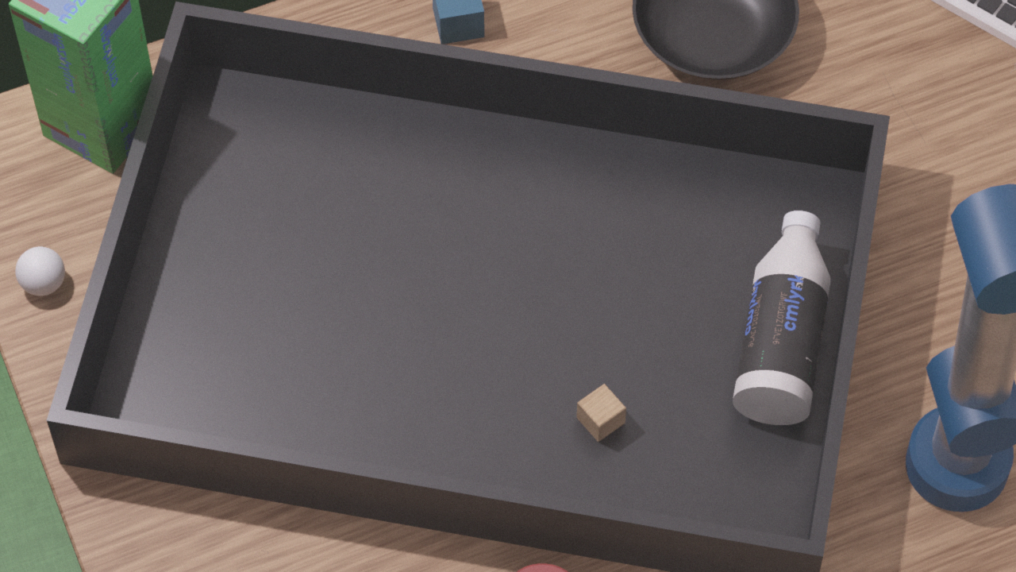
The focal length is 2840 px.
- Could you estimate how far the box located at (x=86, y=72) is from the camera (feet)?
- roughly 7.4 feet
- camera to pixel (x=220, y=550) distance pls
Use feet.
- roughly 7.2 feet
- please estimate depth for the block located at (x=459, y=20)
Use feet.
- roughly 7.9 feet
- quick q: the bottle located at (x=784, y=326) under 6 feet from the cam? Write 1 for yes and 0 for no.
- 0
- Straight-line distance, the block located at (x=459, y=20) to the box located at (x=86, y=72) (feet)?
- roughly 1.1 feet
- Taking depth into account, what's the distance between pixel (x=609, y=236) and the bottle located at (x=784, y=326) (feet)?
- roughly 0.6 feet
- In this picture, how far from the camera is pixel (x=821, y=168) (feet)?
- roughly 7.8 feet
